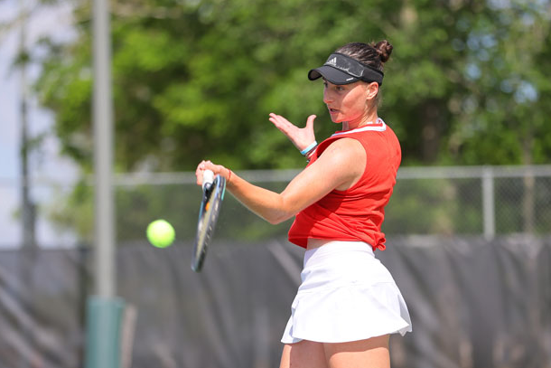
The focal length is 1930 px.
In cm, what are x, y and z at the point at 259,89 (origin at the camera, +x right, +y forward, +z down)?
(-26, 3230, -159)

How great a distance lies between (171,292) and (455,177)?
3004 mm

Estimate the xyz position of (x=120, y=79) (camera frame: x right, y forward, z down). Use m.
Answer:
(-3.21, 39.97, -2.17)

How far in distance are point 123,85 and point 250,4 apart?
1478 centimetres

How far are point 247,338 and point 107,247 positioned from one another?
68.7 inches

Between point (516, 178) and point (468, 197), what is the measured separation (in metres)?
0.56

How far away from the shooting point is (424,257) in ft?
59.0

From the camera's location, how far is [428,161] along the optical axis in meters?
25.7

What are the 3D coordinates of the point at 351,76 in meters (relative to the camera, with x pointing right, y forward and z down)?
(0.28, 6.99, -0.39)

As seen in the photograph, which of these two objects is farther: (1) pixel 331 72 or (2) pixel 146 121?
(2) pixel 146 121

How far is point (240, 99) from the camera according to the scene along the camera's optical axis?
35.8 meters

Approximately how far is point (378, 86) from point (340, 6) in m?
18.0

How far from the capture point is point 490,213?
18442 mm

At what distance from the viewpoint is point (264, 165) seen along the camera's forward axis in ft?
101

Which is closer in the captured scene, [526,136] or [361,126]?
[361,126]

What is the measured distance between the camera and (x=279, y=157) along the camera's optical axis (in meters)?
28.2

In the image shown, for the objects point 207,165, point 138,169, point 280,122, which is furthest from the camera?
point 138,169

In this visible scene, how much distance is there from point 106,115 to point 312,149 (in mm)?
9526

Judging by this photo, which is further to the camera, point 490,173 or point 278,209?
point 490,173

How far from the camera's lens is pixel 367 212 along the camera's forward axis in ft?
22.8

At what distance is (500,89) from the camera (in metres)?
23.2

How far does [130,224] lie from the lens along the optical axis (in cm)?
2047

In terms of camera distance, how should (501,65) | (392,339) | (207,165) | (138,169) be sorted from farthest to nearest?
(138,169)
(501,65)
(392,339)
(207,165)
